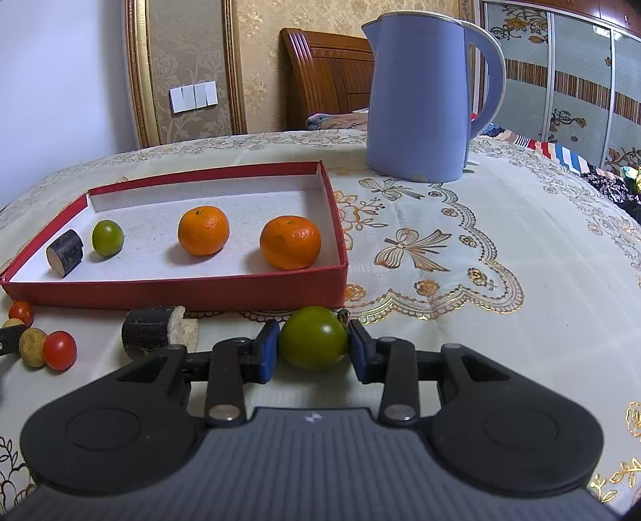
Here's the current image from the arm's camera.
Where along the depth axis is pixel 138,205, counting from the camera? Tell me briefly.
32.9 centimeters from the camera.
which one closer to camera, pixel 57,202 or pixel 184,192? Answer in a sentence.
It's pixel 184,192.
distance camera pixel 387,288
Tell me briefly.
Estimated at 20.1 centimeters.
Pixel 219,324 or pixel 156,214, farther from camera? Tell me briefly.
Pixel 156,214, I'd say.
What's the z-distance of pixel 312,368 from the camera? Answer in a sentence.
I'd say 12.5 centimeters.
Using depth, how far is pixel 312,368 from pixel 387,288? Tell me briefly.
Just about 9.6 centimeters.
